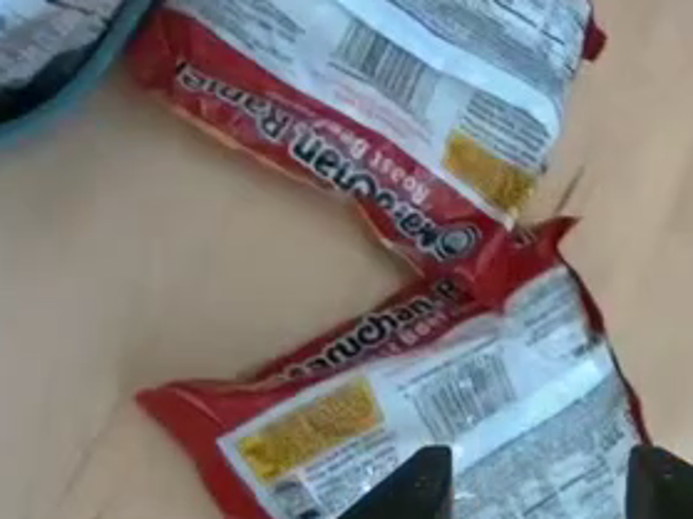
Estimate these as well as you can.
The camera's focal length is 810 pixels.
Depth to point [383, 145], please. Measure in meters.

0.235 meters from the camera.

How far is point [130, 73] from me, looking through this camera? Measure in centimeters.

Depth: 24.2 centimeters.

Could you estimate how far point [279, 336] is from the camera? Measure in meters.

That's 0.248 meters.

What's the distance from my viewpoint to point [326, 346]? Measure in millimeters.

240 millimeters, roughly.

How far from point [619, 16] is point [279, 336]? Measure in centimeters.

Approximately 17.6 centimeters.

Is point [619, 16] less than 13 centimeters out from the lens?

no

